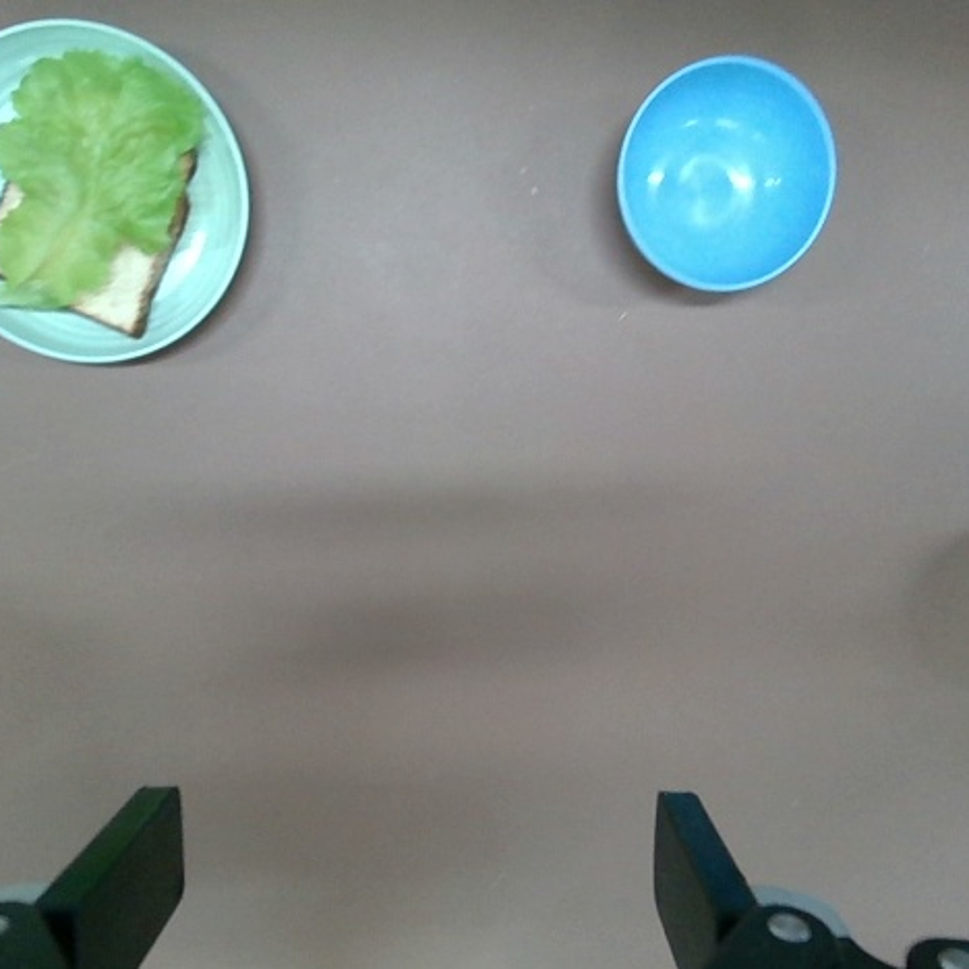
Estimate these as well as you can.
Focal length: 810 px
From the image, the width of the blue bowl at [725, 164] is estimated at 0.135 m.
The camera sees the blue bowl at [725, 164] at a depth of 0.519 m.
